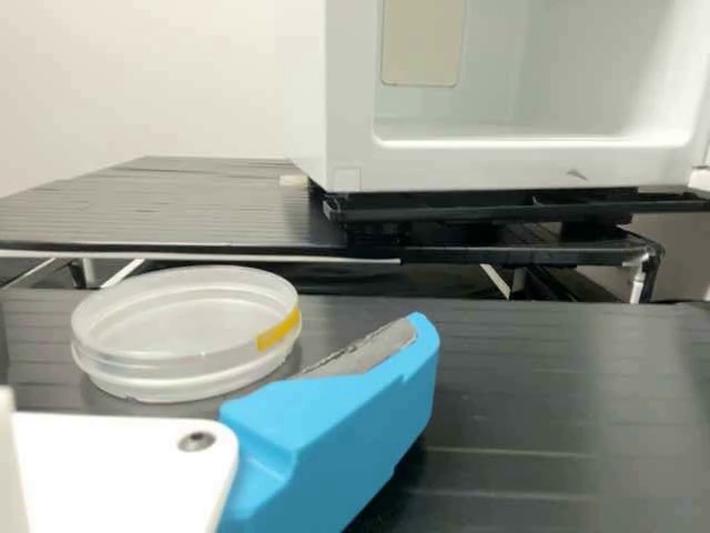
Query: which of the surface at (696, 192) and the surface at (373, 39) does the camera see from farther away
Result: the surface at (696, 192)
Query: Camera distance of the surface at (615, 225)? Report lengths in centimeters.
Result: 40 centimetres
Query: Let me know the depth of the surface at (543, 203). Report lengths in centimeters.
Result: 38 centimetres
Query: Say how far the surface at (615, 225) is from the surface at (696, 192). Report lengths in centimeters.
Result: 8 centimetres
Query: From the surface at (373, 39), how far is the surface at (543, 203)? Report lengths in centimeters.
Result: 17 centimetres
